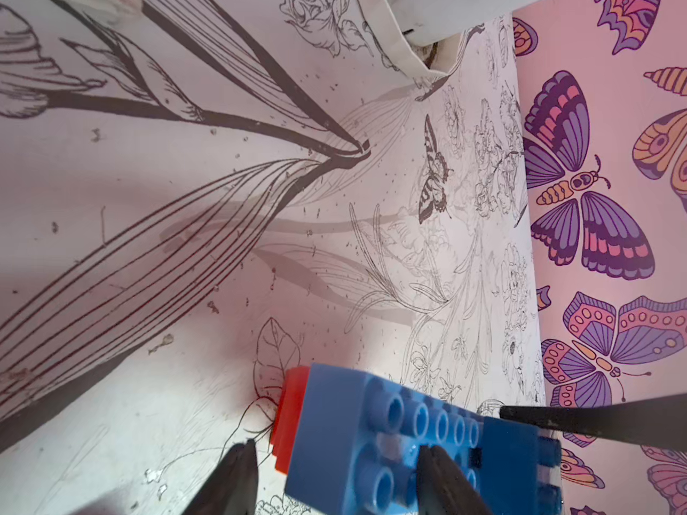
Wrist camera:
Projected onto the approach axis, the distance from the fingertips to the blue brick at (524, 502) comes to 0.016 meters.
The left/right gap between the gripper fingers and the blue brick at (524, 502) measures 0.066 meters right.
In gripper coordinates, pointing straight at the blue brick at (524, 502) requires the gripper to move down.
